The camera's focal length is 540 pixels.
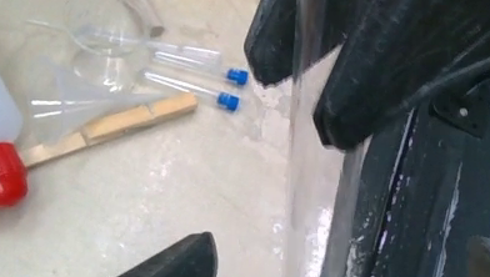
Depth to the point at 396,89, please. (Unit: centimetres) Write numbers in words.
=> Ten centimetres.
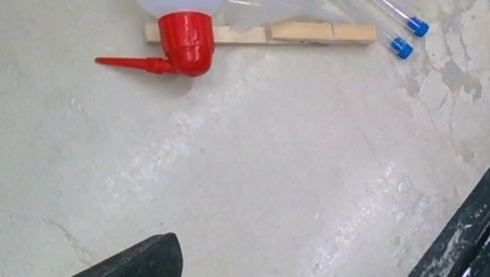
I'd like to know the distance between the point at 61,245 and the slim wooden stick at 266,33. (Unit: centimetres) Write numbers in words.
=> Twenty centimetres.
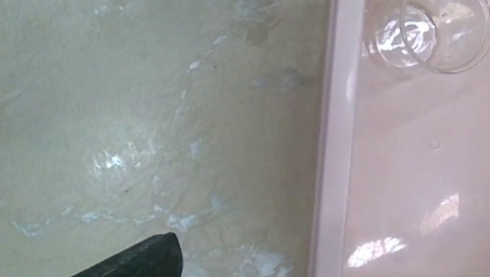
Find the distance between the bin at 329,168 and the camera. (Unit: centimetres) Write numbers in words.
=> Twenty-two centimetres.
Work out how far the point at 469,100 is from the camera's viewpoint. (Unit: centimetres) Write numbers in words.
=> Thirty-six centimetres.
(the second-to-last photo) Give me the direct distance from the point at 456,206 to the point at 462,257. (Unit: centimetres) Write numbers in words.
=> Four centimetres.
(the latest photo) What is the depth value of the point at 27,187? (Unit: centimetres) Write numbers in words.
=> Thirty-five centimetres.
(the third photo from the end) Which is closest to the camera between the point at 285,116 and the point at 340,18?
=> The point at 340,18.
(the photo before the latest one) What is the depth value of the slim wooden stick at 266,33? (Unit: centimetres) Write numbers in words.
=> Forty-one centimetres.
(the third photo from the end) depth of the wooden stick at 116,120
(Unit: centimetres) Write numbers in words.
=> Forty-four centimetres.
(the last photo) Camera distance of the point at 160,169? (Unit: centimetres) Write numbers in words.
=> Thirty-six centimetres.
